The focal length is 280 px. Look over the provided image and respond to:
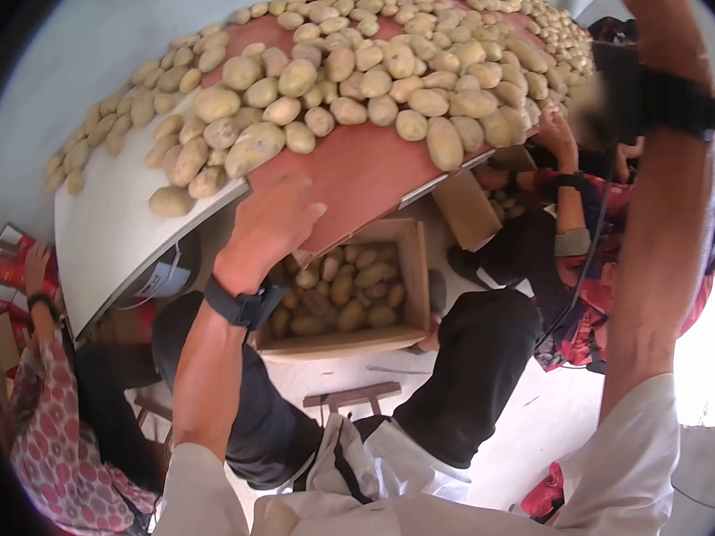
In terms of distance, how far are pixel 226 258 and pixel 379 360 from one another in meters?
0.678

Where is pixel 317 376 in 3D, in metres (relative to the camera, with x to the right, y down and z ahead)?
(-0.126, 0.328, 0.784)

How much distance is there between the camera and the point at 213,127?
35.9 centimetres

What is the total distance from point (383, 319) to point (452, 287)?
255 mm

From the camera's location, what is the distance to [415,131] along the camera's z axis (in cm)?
44.2

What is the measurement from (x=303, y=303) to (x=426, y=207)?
0.584m

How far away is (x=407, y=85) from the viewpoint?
453 millimetres

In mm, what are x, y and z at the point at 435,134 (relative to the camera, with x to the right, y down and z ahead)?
(135, -241, 437)

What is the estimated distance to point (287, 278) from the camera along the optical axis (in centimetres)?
72.6

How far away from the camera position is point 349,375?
0.796 m

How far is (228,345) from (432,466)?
36.5cm

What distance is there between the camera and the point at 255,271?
0.808ft

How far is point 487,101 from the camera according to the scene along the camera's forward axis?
0.415 m

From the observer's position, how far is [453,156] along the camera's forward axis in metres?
0.434

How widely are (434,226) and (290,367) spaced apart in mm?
700

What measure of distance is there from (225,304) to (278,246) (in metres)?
0.077

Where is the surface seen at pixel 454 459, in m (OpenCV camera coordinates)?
(0.154, 0.321, 0.354)

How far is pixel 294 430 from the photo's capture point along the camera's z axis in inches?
15.56
